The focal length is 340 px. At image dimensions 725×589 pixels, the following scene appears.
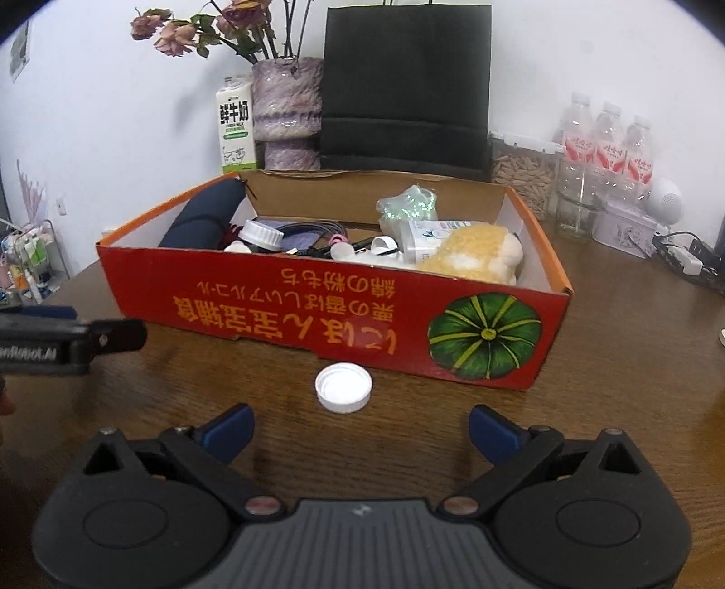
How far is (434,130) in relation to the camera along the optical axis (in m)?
0.421

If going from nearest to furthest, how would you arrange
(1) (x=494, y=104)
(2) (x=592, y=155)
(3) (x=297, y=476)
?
(3) (x=297, y=476) → (2) (x=592, y=155) → (1) (x=494, y=104)

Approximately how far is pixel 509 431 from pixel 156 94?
1.012m

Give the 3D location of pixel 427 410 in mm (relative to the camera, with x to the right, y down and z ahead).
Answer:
(35, 46, 178)

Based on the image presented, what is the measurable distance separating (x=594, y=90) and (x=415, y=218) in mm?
462

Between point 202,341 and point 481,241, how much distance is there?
7.96 inches

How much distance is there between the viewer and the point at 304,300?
0.180 m

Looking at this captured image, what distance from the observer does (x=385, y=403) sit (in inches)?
7.18

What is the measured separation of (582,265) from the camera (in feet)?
1.106

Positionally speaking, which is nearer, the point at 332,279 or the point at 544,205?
the point at 332,279

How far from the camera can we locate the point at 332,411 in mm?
178

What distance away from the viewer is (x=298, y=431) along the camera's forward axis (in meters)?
0.167

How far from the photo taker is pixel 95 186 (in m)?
0.844

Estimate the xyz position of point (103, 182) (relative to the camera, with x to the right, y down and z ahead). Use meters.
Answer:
(-0.895, -0.498, 0.823)

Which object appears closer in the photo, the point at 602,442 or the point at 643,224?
the point at 602,442

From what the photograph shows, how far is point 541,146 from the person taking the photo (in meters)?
0.377

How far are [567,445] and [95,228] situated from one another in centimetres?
148.0

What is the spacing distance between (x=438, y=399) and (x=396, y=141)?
415 millimetres

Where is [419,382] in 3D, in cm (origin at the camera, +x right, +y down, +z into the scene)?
(3.3, 3.3, 19.5)

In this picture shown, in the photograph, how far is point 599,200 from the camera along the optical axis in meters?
0.386

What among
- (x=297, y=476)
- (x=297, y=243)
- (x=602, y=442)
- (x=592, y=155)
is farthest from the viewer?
(x=592, y=155)

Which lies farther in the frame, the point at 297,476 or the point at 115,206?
the point at 115,206

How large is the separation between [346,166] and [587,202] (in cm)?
37.7
